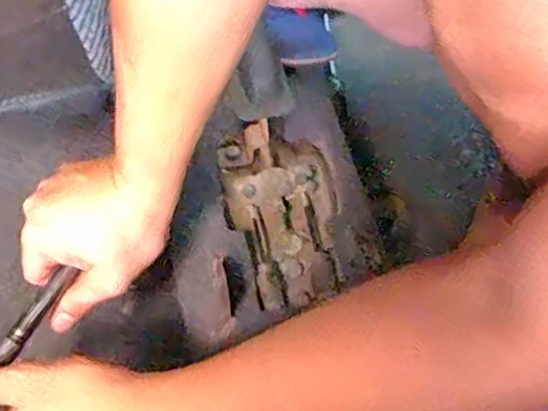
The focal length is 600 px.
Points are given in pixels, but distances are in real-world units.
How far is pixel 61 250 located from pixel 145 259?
0.057 meters

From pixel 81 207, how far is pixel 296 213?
7.26 inches

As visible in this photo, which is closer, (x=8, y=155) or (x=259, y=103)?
(x=259, y=103)

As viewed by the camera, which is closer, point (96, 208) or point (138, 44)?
point (138, 44)

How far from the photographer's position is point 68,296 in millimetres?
435

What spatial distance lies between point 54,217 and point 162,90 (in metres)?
0.123

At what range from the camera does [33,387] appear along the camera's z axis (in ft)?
1.219

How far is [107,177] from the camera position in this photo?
1.334 ft

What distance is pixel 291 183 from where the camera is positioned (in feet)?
1.691

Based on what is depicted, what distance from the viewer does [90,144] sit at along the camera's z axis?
625 millimetres

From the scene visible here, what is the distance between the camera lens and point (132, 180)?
39.8 centimetres

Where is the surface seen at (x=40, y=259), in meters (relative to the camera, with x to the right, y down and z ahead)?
(-0.161, 0.037, 0.417)

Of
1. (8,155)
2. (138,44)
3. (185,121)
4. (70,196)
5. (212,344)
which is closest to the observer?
(138,44)

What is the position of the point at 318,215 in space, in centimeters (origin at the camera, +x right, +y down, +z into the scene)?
(3.8, 0.9, 51.8)

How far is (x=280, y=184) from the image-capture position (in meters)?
0.514

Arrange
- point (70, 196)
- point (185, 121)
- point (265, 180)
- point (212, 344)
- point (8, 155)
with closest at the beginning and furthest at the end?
point (185, 121) < point (70, 196) < point (212, 344) < point (265, 180) < point (8, 155)

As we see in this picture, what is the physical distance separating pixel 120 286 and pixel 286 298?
0.132 metres

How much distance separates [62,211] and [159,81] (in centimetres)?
12.2

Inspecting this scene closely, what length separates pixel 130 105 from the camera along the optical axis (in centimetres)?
36.9

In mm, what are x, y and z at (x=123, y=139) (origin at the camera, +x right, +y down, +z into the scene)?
(-96, -42, 387)

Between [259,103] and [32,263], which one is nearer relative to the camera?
[32,263]

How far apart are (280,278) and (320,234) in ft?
0.174

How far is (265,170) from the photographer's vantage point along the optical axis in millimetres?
515
